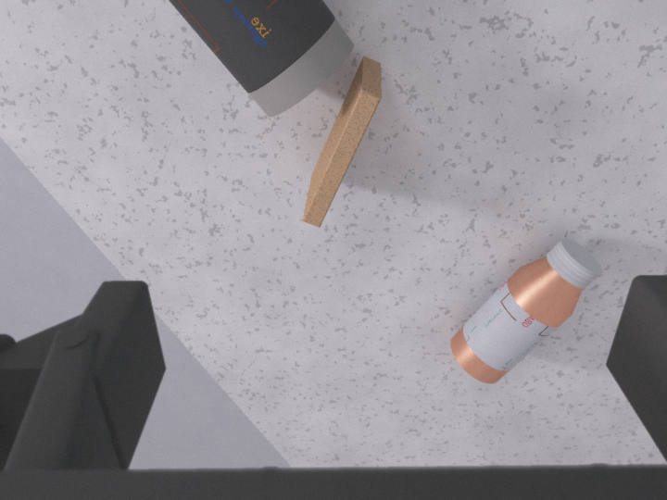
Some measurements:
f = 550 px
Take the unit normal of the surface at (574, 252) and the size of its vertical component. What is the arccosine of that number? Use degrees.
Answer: 90
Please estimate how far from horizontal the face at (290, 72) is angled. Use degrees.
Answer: 7
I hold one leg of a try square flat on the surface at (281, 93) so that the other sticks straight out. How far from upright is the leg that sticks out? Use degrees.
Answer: 15
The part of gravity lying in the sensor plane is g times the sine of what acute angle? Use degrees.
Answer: 36
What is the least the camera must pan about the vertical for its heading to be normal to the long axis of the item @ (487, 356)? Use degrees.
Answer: 62
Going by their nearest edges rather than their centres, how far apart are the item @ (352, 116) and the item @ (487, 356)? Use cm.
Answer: 13
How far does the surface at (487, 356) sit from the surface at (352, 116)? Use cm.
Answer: 19
